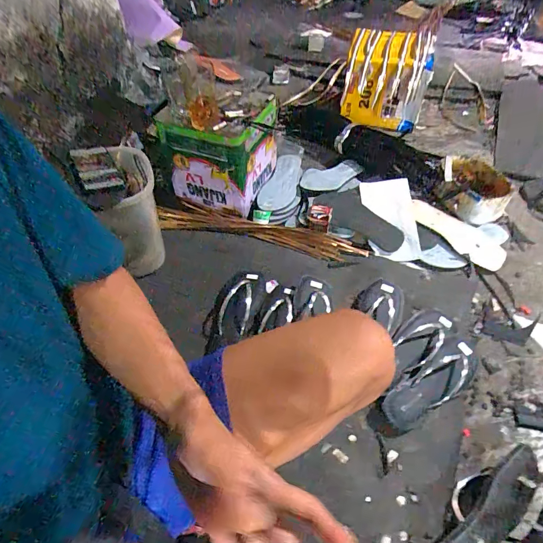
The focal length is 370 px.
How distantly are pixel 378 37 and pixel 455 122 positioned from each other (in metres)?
0.39

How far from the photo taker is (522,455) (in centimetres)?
58.0

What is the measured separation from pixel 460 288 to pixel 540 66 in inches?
56.08

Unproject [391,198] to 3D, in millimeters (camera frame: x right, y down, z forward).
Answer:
(309, -190, 969)

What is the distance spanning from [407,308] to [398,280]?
78 millimetres

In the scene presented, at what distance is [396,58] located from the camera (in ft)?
3.78

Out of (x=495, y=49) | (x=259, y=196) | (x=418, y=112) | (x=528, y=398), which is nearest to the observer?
(x=528, y=398)

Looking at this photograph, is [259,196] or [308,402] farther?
[259,196]

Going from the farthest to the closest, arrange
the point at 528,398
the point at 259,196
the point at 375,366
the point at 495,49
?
the point at 495,49 → the point at 259,196 → the point at 528,398 → the point at 375,366

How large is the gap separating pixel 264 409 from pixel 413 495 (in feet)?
1.16

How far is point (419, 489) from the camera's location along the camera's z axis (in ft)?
1.94

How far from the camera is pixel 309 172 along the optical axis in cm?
109.4

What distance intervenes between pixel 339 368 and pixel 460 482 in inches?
14.92

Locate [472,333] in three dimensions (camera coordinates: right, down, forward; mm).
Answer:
(410, 127, 766)

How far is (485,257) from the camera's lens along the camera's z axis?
2.933 feet

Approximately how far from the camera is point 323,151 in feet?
3.99

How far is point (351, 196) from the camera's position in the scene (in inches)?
38.48

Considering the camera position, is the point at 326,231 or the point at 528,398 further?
the point at 326,231

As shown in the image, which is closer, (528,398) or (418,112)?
(528,398)

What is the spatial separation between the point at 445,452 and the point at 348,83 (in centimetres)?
109.2

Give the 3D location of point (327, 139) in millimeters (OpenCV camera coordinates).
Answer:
(176, -414, 1176)

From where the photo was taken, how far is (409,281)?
86.0cm

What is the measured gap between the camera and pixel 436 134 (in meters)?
1.26
